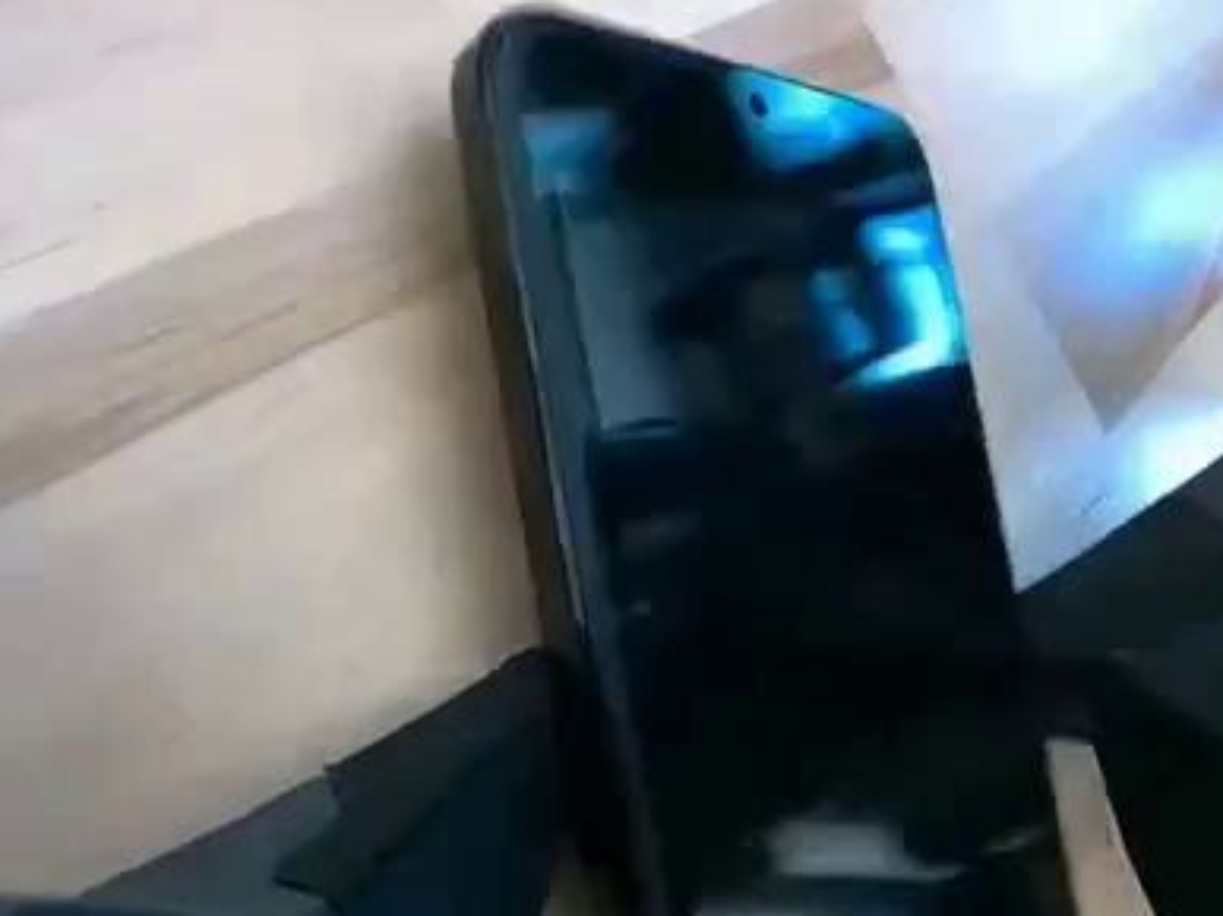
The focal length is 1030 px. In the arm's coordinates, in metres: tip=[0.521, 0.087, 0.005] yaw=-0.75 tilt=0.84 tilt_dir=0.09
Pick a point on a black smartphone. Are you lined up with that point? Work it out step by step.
Black smartphone: at (706, 210)
Where the gripper would land, going straight down: (805, 694)
Gap right in the image ≈ -0.020 m
Gap up in the image ≈ 0.046 m
Image right, in the arm's axes = (cos(yaw), sin(yaw)) = (cos(-0.75), sin(-0.75)) = (0.732, -0.682)
Image up, in the arm's axes = (-sin(yaw), cos(yaw)) = (0.682, 0.732)
Move = gap right × image right + gap up × image up = -0.020 × (0.732, -0.682) + 0.046 × (0.682, 0.732) = (0.017, 0.047) m
Goal = tip + move = (0.521, 0.087) + (0.017, 0.047) = (0.538, 0.134) m
Distance to move = √(0.017² + 0.047²) = 0.050 m
Lined up (within 0.02 m)? 0.050 ≥ 0.02, so no
